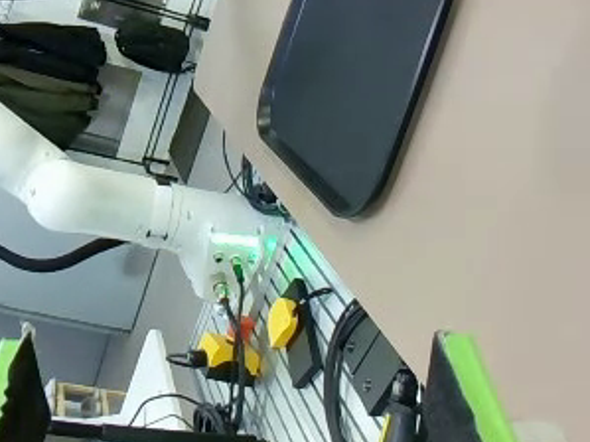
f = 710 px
Tell me the distance from the camera to point (395,257). (in metres) Digits only. 0.56
What is the direct line distance between point (474,70) and point (549,316)? (in metres) Digits only. 0.20
Is it more than 0.59 meters from the camera to point (334,293)? (Y/N) Y
As seen in the photo, which lies farther from the camera: point (111,58) or point (54,221)? point (111,58)
Point (111,58) and point (54,221): distance? (in metres) Digits only. 3.43
How far is point (549,316) from me, looking through this camera? (in metres) Digits only. 0.40
